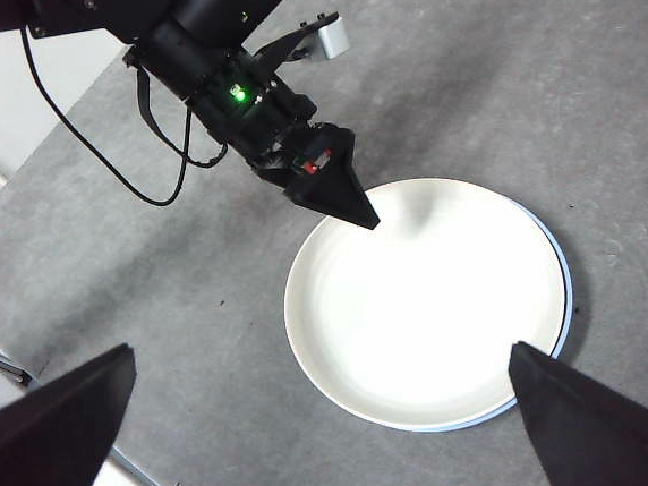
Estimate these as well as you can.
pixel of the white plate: <426, 307>
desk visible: yes
